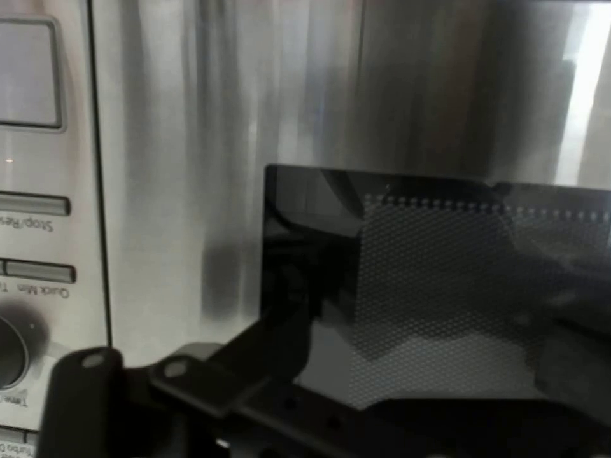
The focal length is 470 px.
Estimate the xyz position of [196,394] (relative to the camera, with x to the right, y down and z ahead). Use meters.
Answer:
(-0.021, 0.032, 0.089)

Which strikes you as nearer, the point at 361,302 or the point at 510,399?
the point at 510,399

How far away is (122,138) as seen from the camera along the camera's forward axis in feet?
0.461

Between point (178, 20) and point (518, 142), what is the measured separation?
3.91 inches

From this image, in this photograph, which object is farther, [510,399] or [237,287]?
[237,287]

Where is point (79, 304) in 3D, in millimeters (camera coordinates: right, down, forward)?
(-75, 25, 156)

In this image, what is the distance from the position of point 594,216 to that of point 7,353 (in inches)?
7.39

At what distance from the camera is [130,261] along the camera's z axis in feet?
0.493

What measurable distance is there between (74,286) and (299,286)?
0.244 ft

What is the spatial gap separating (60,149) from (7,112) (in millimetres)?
19

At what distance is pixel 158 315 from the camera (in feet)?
0.505

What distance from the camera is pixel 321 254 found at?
0.142 m

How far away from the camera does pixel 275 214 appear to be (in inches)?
5.54

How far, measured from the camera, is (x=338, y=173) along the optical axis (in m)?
0.135

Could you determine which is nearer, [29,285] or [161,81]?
[161,81]

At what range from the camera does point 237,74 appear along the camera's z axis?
0.432ft

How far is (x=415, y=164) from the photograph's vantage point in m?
0.132

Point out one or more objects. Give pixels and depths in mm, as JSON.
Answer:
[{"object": "control strip", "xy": [79, 241], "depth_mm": 151}]
